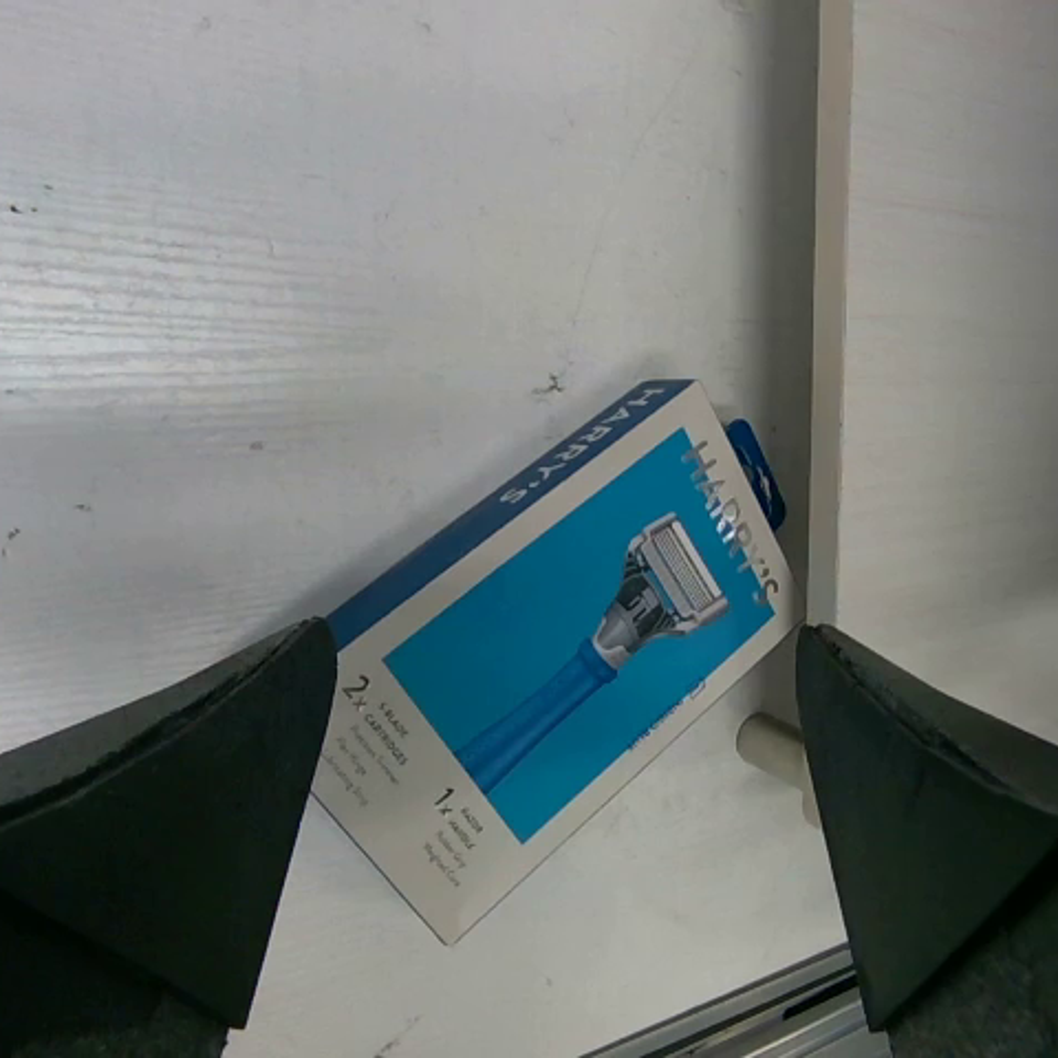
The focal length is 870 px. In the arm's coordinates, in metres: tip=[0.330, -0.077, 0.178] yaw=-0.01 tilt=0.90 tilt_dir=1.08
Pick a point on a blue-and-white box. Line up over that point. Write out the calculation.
Blue-and-white box: pixel (536, 651)
Going straight down, the gripper lands at: (341, 538)
Gap right in the image: about 0.057 m
Gap up in the image: about -0.039 m
Image right, in the arm's axes = (cos(yaw), sin(yaw)) = (cos(-0.01), sin(-0.01)) = (1.000, -0.010)
Image up, in the arm's axes = (-sin(yaw), cos(yaw)) = (0.010, 1.000)
Move = gap right * image right + gap up * image up = 0.057 * (1.000, -0.010) + (-0.039) * (0.010, 1.000) = (0.057, -0.040) m
New position = tip + move = (0.330, -0.077) + (0.057, -0.040) = (0.387, -0.117) m
Length of the move = sqrt(0.057^2 + (-0.040)^2) = 0.070 m
Lined up before moving (within 0.02 m)? 0.070 >= 0.02, so no
